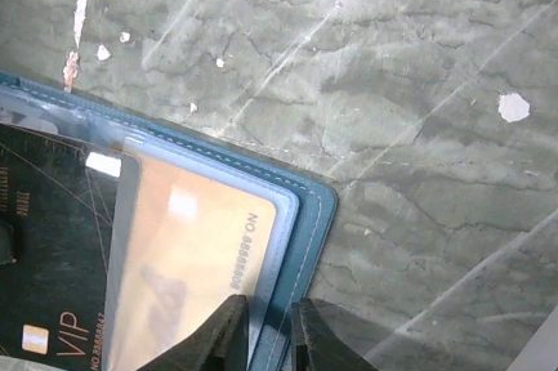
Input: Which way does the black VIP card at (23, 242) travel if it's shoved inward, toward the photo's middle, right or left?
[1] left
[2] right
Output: [2] right
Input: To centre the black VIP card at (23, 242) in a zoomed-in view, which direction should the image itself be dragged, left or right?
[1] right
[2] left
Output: [1] right
